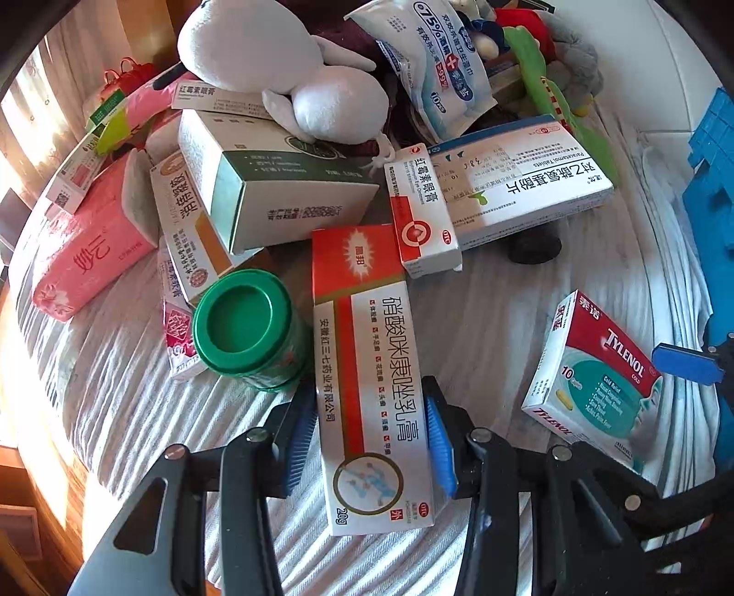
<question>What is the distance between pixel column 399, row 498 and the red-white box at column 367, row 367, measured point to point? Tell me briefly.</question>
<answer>Somewhere around 5.3 cm.</answer>
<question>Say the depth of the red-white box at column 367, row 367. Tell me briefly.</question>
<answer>Roughly 10.8 cm.</answer>
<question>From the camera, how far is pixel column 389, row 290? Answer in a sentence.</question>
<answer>I'd estimate 11.9 cm.</answer>
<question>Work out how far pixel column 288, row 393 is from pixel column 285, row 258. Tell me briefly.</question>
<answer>Close to 7.0 cm.</answer>
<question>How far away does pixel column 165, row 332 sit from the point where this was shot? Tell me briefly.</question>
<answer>12.4 cm, roughly.</answer>
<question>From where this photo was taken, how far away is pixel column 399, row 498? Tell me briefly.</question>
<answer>About 8.7 cm.</answer>
